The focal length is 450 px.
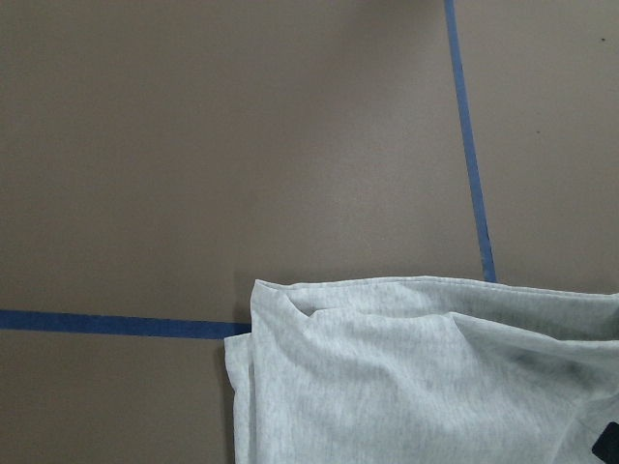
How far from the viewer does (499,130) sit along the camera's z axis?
1.247 ft

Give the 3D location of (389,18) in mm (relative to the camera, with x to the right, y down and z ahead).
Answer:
(69, -188, 392)

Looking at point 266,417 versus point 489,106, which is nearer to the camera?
point 266,417

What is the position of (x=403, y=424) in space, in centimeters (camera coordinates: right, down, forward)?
(5.3, 10.8, 25.6)

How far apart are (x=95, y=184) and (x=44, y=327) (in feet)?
0.288

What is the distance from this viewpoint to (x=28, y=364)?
231 mm

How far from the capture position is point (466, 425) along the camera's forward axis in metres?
0.264

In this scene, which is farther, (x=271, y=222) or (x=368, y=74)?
(x=368, y=74)

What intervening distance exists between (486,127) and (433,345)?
20.2 cm

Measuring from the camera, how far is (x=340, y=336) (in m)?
0.263

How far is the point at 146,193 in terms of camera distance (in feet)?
0.915

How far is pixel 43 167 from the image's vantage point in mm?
269

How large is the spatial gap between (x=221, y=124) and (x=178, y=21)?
91 millimetres

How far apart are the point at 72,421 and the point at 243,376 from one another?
88 millimetres

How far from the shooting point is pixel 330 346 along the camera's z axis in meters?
0.260

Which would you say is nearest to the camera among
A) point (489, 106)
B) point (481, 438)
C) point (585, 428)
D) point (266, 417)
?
point (266, 417)

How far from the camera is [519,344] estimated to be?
28.5 cm

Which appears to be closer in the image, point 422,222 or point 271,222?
point 271,222

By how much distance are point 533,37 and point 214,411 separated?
0.439 meters

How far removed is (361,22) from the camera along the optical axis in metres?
0.382

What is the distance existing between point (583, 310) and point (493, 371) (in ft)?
0.273

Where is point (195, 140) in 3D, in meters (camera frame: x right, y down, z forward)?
(-0.076, -0.063, 0.302)

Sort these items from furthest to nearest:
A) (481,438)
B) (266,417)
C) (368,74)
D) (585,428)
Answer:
(368,74)
(585,428)
(481,438)
(266,417)
